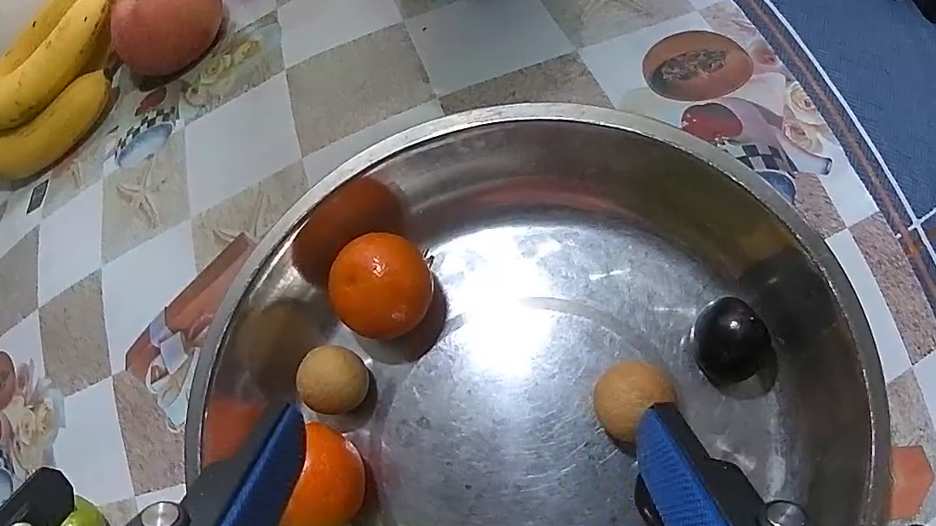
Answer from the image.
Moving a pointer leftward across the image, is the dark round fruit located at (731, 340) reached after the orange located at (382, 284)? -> no
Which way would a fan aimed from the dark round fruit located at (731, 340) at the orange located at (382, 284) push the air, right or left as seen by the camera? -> left
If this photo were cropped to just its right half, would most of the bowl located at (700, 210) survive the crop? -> yes
